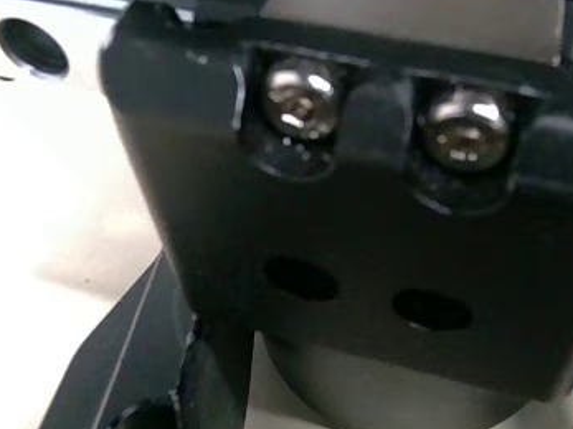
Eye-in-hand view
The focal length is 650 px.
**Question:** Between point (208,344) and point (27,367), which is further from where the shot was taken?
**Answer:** point (27,367)

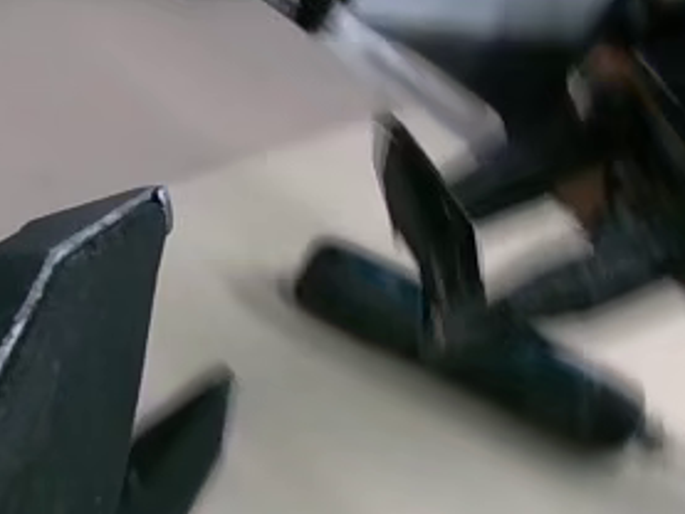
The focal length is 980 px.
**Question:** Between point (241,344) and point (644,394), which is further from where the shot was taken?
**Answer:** point (644,394)

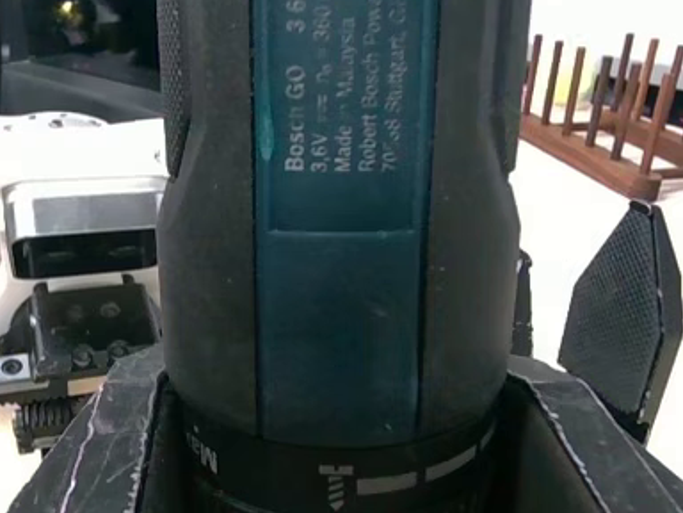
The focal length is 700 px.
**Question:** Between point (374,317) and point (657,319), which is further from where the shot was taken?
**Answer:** point (657,319)

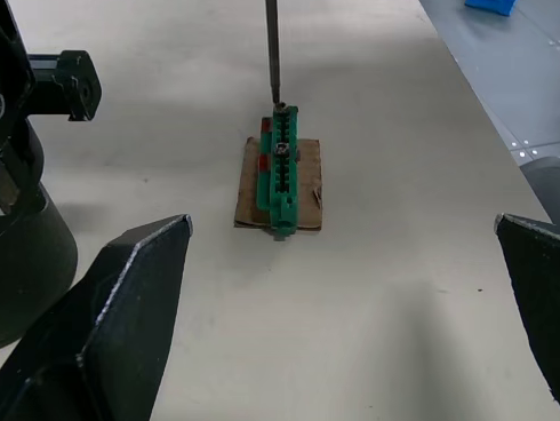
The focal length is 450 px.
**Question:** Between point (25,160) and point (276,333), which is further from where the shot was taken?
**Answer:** point (276,333)

